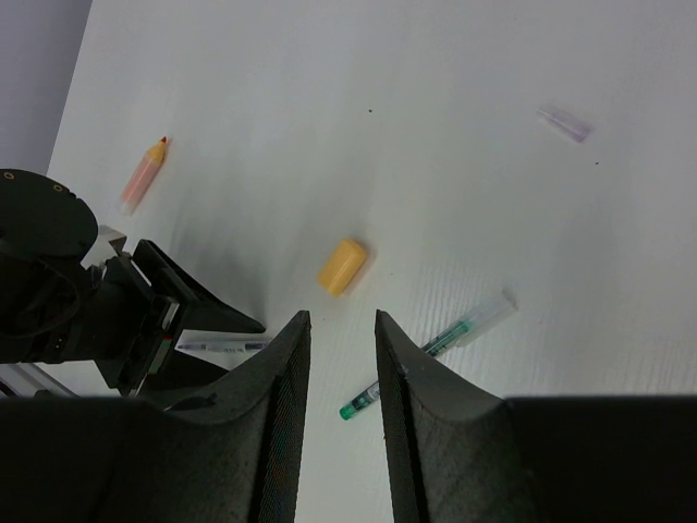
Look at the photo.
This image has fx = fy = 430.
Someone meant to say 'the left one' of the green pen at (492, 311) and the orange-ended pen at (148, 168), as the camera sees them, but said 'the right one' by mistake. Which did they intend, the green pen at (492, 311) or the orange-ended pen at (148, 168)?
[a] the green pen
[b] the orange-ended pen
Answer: [b] the orange-ended pen
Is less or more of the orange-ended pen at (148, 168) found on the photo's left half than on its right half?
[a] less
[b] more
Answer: [b] more
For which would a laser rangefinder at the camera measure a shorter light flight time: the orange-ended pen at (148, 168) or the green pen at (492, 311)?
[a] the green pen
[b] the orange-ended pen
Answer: [a] the green pen
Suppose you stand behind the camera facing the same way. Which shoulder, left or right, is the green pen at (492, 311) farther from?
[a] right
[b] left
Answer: [b] left
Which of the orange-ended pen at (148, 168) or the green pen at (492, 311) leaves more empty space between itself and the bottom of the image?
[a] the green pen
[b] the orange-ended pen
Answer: [b] the orange-ended pen
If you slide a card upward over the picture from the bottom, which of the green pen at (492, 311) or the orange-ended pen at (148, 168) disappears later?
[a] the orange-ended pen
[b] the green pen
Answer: [a] the orange-ended pen
